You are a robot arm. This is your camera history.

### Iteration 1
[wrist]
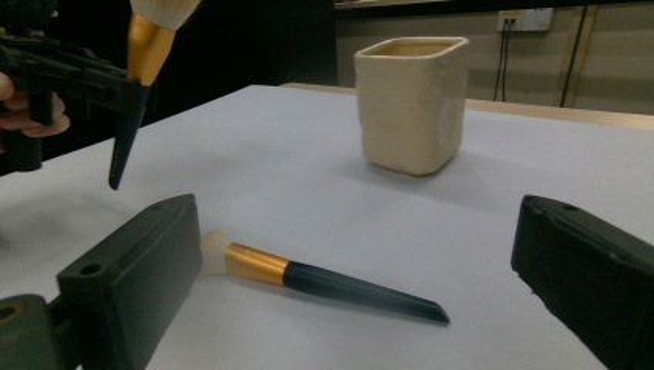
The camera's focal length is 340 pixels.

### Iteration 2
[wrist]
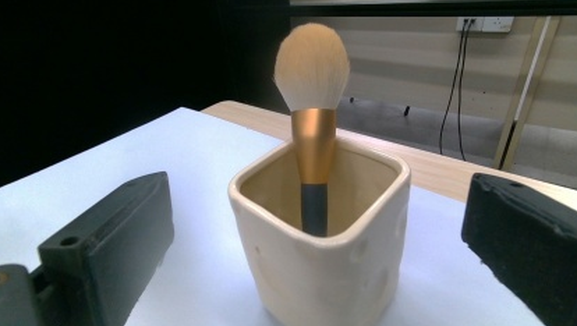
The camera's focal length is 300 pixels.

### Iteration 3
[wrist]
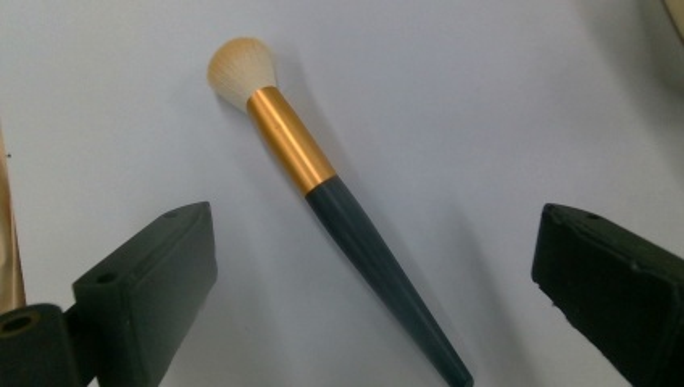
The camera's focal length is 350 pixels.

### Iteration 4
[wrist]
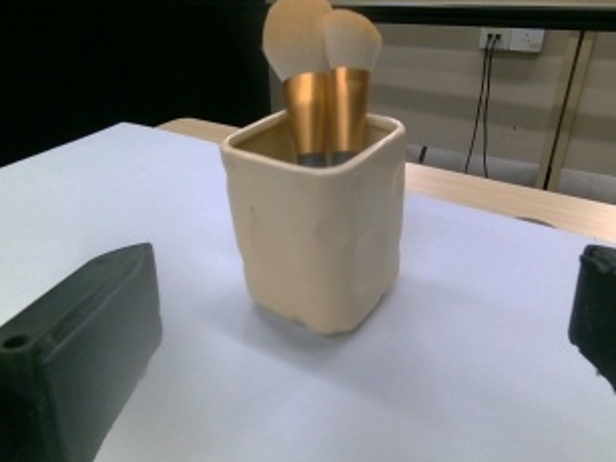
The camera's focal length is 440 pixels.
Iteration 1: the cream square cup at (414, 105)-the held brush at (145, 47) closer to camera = The held brush.
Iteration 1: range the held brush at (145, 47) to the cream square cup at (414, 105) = 201 millimetres.
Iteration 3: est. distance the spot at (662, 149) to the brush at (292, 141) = 145 millimetres.
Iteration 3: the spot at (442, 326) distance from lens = 139 millimetres.
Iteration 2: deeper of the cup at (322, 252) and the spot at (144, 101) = The spot at (144, 101).
